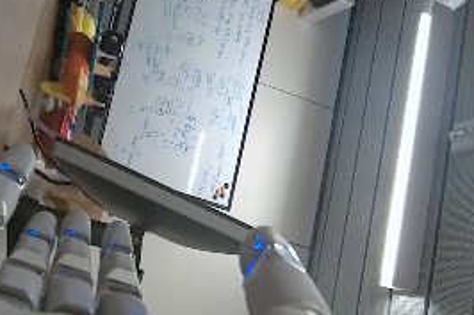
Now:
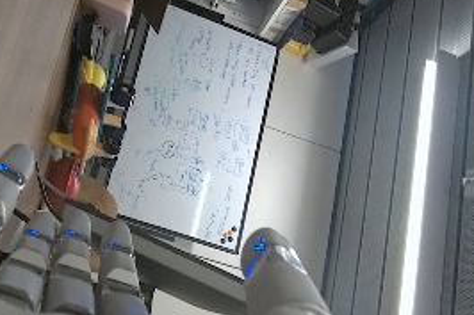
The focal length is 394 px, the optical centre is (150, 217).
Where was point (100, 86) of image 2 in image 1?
[90, 35]
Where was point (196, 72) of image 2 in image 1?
[190, 26]
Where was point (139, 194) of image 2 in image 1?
[133, 152]
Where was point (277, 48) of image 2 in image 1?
[272, 1]
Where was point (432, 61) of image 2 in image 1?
[427, 14]
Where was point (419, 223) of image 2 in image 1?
[406, 177]
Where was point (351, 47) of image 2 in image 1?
[348, 0]
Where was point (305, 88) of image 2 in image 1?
[300, 42]
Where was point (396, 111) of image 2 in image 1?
[390, 66]
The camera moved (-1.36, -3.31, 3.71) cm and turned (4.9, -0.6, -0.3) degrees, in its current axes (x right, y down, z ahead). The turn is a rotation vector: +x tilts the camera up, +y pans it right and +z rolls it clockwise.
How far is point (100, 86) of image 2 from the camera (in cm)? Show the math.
Match in image 1: (90, 35)
Lens distortion: small, but non-square pixels can throw off triangulation
Estimated depth ≈ 93.5 cm
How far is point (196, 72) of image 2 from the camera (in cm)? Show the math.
Match in image 1: (190, 26)
Lens distortion: small, but non-square pixels can throw off triangulation
Estimated depth ≈ 217.4 cm
